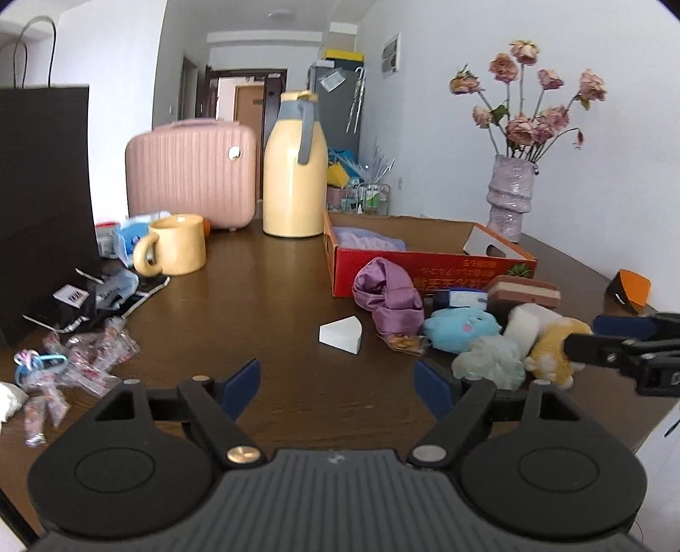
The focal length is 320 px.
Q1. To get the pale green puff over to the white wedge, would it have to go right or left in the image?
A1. left

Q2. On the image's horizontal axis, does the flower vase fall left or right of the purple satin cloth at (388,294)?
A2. right

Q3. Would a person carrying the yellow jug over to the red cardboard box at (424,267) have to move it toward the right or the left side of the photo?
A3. right

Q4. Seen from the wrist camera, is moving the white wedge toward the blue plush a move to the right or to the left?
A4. right

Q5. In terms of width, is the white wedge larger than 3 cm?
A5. yes

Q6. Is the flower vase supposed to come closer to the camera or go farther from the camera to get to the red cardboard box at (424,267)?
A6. closer

